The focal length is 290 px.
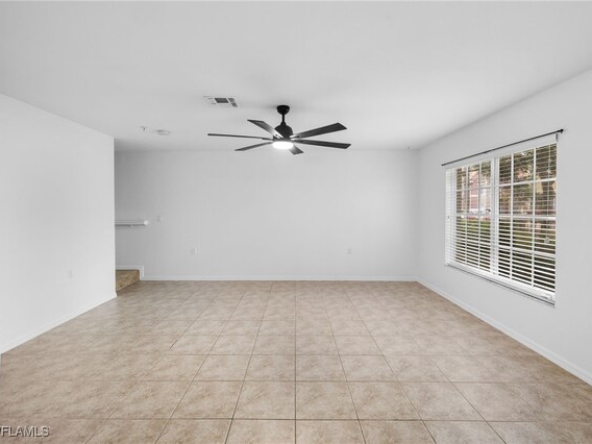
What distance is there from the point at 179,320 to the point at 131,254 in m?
3.00

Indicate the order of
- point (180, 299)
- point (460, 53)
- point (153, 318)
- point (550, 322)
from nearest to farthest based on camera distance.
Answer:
point (460, 53) < point (550, 322) < point (153, 318) < point (180, 299)

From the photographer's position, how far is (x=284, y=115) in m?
3.40

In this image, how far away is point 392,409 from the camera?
212 centimetres

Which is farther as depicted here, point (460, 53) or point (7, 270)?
point (7, 270)

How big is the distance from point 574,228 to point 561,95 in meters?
1.27

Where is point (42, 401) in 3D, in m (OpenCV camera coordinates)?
(-1.95, 1.38, 2.35)

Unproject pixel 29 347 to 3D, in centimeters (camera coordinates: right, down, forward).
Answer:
(-286, 135, 331)

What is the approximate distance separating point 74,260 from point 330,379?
154 inches

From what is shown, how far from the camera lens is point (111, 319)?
13.5ft

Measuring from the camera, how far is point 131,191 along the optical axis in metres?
6.26

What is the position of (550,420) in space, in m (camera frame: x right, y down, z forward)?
(1.79, 1.39, 1.96)

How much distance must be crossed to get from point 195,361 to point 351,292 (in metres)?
3.08

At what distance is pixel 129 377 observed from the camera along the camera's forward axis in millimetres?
2647

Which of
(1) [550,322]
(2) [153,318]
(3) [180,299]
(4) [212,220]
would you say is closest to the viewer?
(1) [550,322]

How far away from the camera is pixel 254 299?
4.89 meters

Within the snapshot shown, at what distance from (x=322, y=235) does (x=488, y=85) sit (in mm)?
3924

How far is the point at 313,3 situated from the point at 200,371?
2986 mm

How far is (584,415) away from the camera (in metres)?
2.00

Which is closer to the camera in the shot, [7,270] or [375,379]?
[375,379]

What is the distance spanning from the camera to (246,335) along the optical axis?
3497 millimetres

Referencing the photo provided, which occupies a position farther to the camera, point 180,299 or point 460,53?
point 180,299

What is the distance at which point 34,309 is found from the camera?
363cm
